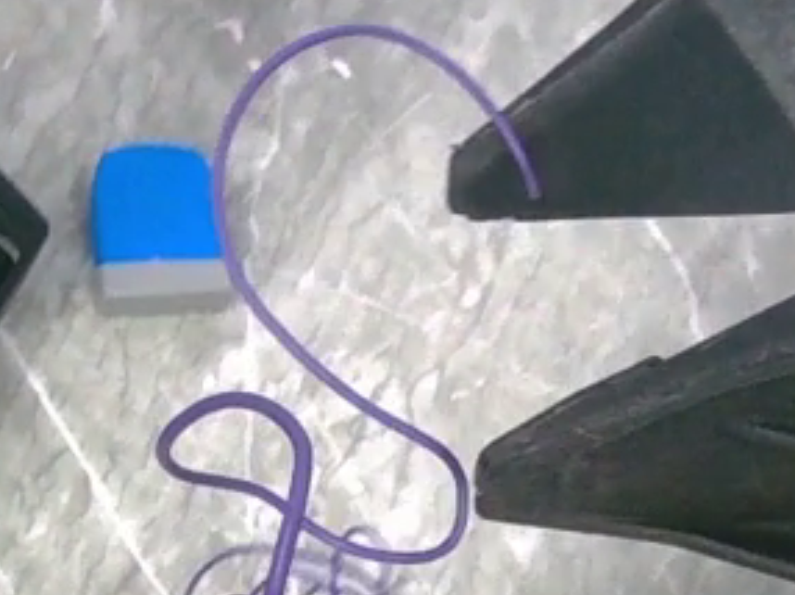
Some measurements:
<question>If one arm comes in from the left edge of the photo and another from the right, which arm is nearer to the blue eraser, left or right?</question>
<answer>left</answer>
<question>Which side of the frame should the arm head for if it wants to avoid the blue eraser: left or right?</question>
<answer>right</answer>
